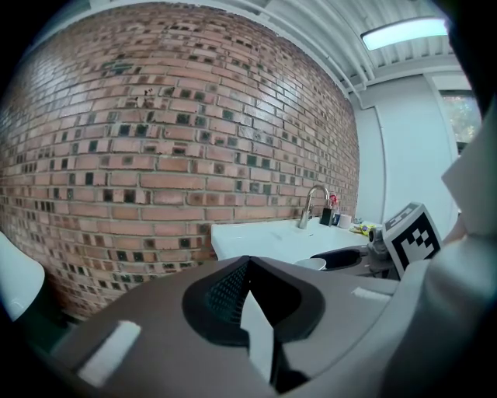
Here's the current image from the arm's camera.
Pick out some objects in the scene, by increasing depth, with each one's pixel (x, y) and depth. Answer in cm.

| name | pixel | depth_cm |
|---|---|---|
| silver faucet | [302, 224] | 63.3 |
| white cup | [345, 220] | 70.6 |

